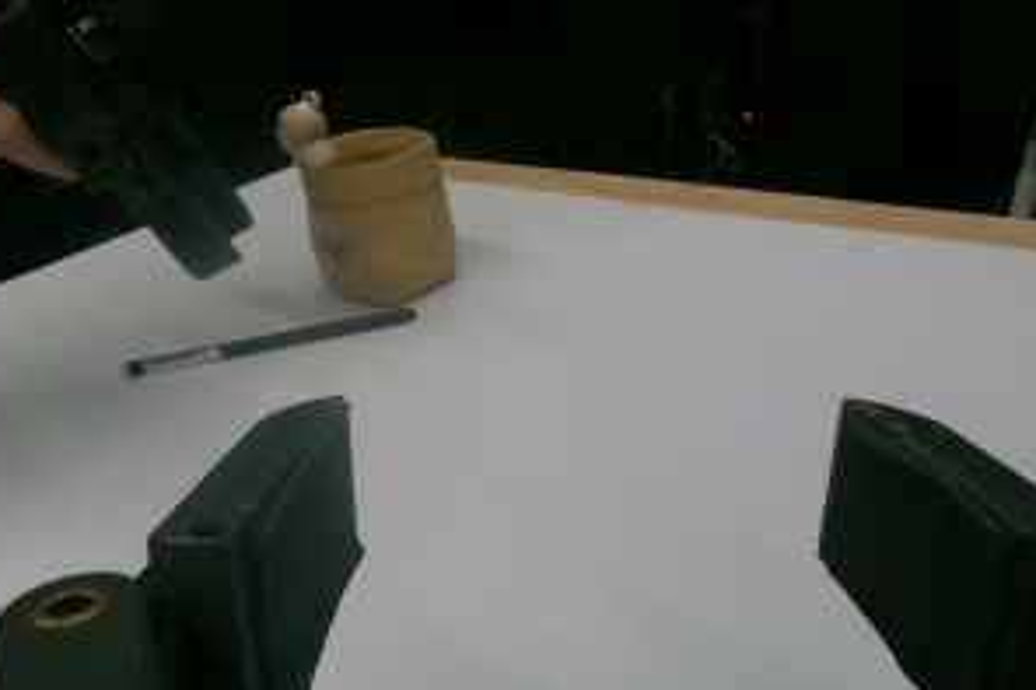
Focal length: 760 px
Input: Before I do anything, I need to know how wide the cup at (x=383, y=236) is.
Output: About 7.5 cm
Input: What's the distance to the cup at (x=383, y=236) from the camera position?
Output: About 39.1 cm
